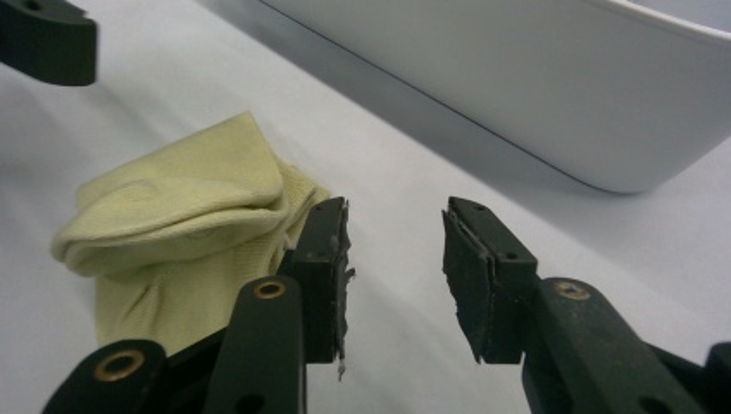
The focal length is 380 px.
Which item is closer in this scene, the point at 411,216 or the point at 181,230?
the point at 181,230

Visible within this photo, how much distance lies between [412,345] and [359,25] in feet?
0.527

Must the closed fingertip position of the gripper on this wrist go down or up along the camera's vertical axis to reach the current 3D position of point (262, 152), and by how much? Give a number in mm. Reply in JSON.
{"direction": "up", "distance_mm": 28}

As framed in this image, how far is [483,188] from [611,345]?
120 millimetres

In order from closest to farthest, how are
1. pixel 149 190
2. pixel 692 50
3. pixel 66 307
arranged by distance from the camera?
pixel 692 50 → pixel 149 190 → pixel 66 307

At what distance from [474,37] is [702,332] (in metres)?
0.139

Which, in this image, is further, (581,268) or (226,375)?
(581,268)

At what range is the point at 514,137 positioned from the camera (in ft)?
0.576

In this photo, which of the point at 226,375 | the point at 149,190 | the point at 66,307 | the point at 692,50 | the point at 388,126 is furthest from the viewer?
the point at 388,126

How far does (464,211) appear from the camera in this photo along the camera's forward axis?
9.1 cm

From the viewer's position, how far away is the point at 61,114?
0.202 metres

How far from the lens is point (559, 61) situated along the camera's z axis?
0.438ft

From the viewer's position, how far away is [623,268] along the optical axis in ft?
0.488

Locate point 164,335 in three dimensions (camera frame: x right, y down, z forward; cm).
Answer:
(-6.7, 4.3, 12.4)

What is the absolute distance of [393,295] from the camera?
0.146 metres

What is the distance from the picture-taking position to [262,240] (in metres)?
0.134

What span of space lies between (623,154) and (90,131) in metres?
0.250

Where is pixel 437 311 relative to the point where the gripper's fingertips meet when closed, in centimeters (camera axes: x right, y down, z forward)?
(1.9, 3.3, 3.0)

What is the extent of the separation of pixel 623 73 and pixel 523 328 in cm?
9.9

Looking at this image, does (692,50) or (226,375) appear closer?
(226,375)

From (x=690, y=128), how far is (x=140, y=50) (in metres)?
0.279

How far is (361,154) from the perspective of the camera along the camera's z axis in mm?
183

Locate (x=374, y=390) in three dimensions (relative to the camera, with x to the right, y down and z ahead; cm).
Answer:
(0.3, 6.4, 12.9)

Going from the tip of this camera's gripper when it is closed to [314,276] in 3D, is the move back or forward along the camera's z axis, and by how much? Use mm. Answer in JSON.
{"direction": "back", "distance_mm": 40}

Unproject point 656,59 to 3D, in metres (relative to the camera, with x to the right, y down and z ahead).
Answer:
(0.088, -0.044, 0.112)

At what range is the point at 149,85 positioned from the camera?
21.4 cm

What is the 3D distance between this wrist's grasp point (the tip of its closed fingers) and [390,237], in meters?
0.047
